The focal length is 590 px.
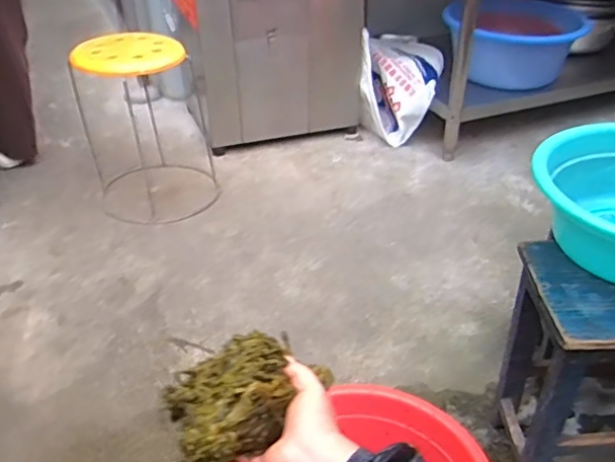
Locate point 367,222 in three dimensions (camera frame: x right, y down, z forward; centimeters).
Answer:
(16.8, -2.2, 164.0)

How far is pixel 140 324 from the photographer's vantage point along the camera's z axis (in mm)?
1327

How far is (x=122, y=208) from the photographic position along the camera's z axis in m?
1.679

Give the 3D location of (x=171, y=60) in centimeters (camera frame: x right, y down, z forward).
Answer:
(-32.1, -40.4, 149.6)

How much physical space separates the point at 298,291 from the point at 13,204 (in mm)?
849

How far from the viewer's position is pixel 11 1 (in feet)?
5.173

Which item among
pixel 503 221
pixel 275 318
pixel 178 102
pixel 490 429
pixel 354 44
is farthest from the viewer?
pixel 178 102

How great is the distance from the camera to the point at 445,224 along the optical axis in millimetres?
1645

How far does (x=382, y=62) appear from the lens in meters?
2.098

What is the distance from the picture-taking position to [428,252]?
1.537m

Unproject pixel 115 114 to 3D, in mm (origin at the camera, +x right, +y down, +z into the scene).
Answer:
(-650, -391, 2141)

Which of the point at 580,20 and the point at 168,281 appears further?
the point at 580,20

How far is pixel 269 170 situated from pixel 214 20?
441mm

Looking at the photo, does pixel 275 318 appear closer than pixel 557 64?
Yes

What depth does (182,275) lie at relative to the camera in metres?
1.473

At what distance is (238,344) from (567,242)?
529mm

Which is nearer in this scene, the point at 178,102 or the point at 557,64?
the point at 557,64

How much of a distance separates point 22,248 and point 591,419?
1383 mm

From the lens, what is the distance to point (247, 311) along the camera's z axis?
1.407 m

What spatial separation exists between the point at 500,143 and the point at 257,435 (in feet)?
5.779

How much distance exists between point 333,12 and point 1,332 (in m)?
1.297

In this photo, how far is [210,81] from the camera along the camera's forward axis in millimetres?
1831

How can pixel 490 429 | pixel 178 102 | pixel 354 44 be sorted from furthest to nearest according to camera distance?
pixel 178 102, pixel 354 44, pixel 490 429
